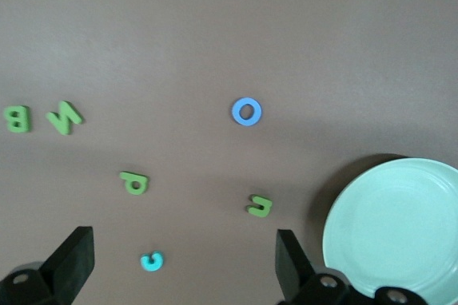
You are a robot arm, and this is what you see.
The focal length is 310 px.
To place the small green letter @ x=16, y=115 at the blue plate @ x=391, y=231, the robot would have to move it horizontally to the right in the image.
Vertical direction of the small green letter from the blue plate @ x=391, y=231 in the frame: up
